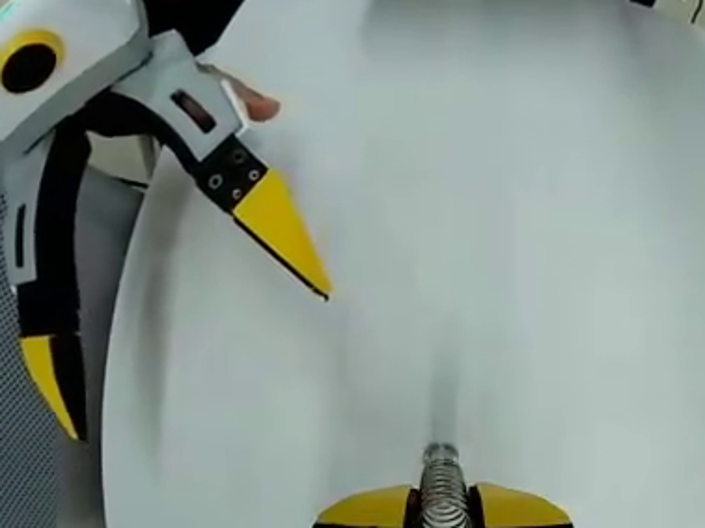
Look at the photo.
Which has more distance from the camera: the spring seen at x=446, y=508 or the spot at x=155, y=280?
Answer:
The spot at x=155, y=280.
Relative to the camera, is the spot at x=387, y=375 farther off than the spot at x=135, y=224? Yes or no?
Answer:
No.
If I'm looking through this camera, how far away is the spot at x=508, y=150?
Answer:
~22.2 centimeters.
